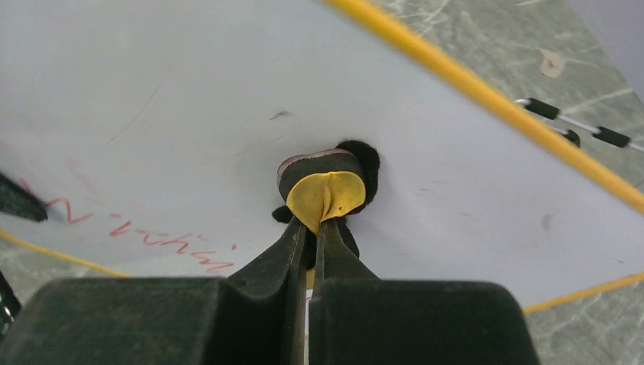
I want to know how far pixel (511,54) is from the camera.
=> About 40.4 cm.
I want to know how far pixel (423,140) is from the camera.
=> About 13.6 cm.
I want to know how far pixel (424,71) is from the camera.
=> About 11.6 cm.
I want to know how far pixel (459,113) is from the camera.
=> About 12.6 cm.
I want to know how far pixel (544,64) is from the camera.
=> About 40.6 cm.
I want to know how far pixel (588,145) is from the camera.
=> About 39.9 cm.
